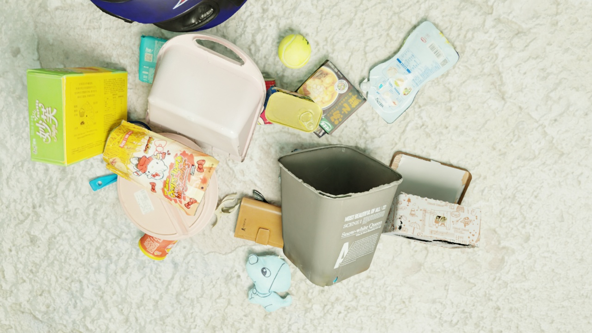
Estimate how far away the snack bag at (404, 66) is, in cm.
85.0
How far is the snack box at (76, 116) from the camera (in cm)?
79.0
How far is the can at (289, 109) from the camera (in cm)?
79.5
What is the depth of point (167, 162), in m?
0.80
